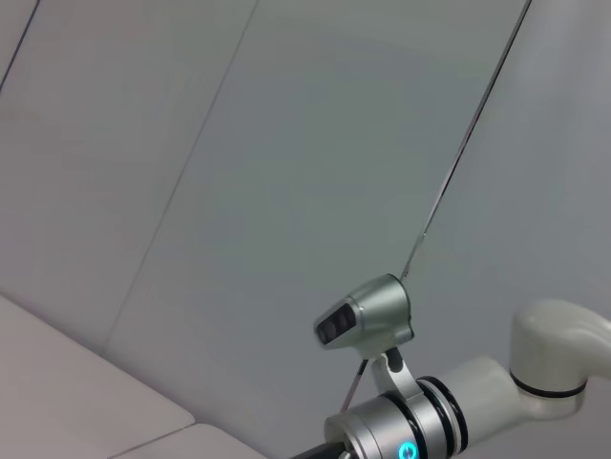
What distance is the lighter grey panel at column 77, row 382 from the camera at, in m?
0.756 m
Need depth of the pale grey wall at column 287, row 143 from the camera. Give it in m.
0.830 m
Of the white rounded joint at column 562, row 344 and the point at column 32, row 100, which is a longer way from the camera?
the point at column 32, row 100
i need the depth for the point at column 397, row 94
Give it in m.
0.795 m
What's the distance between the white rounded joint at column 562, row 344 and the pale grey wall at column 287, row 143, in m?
0.504 m
